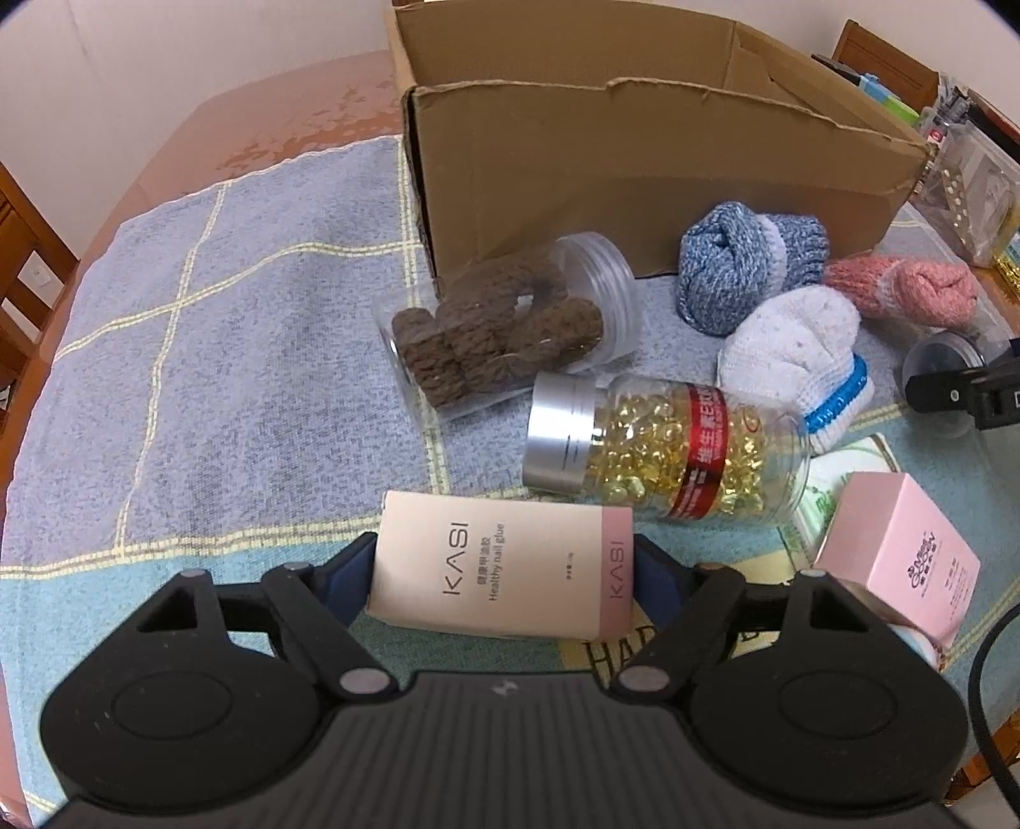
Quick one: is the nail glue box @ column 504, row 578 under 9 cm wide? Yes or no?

yes

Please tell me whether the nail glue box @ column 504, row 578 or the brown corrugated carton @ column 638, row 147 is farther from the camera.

the brown corrugated carton

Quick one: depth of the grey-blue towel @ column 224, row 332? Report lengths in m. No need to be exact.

around 0.21 m

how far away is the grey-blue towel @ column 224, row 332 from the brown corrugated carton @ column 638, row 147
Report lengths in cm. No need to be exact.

around 21 cm

